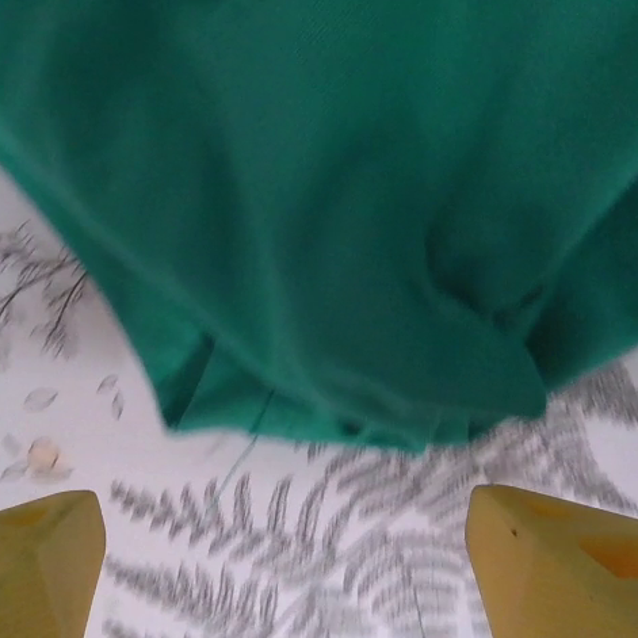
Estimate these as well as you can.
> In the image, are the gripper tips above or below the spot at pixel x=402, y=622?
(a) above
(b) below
a
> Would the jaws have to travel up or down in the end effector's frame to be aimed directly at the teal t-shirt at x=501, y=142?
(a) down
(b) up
b
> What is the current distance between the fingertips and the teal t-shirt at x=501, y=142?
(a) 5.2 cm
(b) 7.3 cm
b
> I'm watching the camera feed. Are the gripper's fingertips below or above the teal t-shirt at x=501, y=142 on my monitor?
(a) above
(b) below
b
